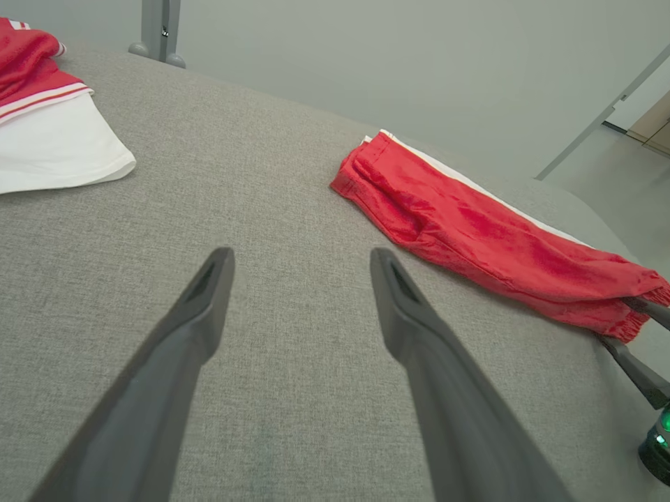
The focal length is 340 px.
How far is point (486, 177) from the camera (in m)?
0.47
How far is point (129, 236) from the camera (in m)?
0.21
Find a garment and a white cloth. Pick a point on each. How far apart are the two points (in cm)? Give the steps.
Garment: pixel (432, 210), depth ≈ 28.2 cm
White cloth: pixel (54, 148), depth ≈ 23.2 cm
Gap in the image plane ≈ 28.4 cm
Depth gap = 28.2 - 23.2 = 5.0 cm
Distance = √(gap in the image plane² + depth gap²) = √(28.4² + 5.0²) = 28.8 cm
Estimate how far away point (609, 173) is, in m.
2.11
